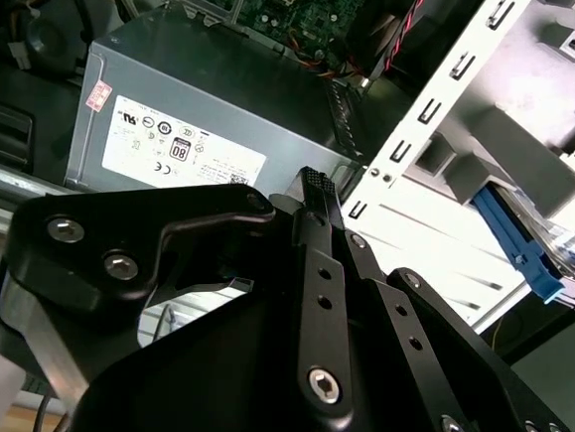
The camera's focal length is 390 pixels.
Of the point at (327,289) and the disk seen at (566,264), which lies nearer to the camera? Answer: the point at (327,289)
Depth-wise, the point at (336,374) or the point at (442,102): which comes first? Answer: the point at (336,374)
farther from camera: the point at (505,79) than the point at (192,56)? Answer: yes
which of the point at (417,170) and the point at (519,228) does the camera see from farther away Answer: the point at (417,170)
